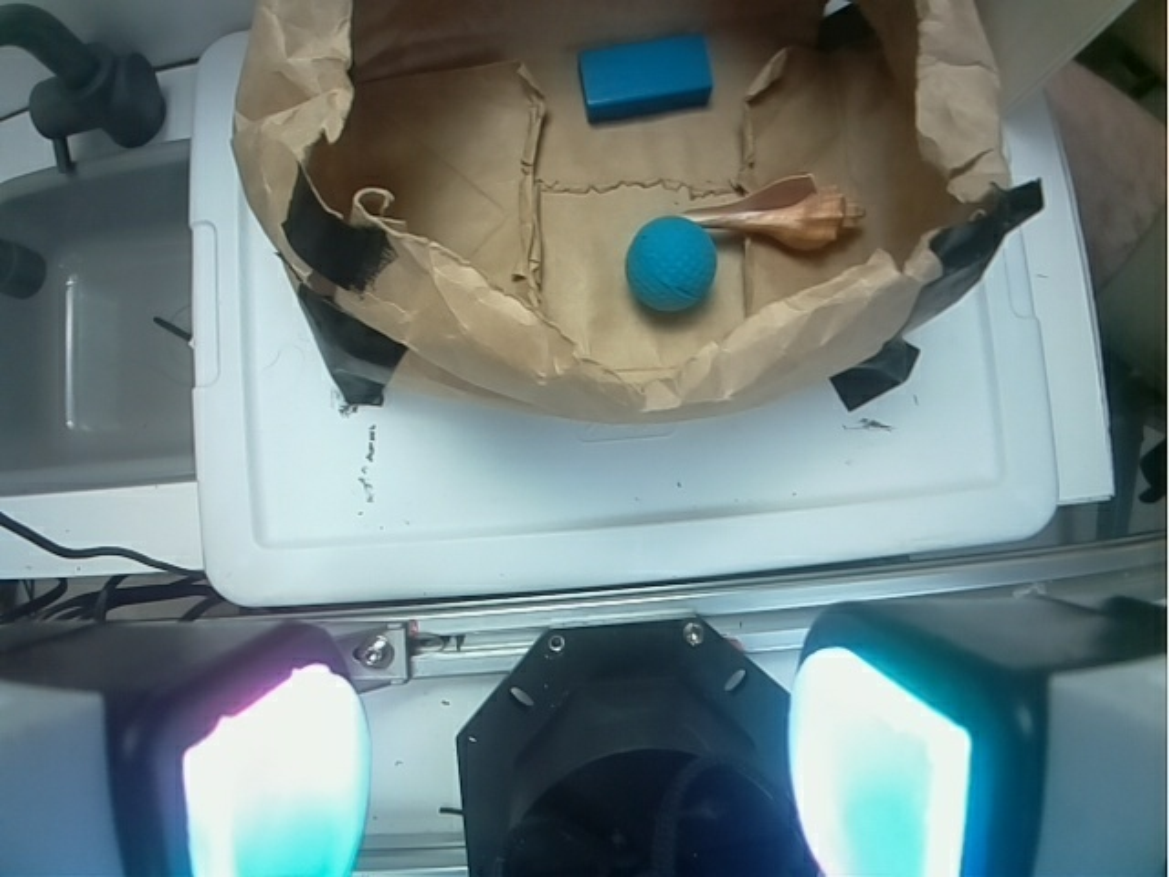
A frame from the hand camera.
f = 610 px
For the blue ball, the width is 0.04 m.
The segment joining the paper bag seen at [457, 293] and the blue ball seen at [673, 265] has a length of 0.13 m.
Between the paper bag and the blue ball, the one that lies farther from the camera is the blue ball.
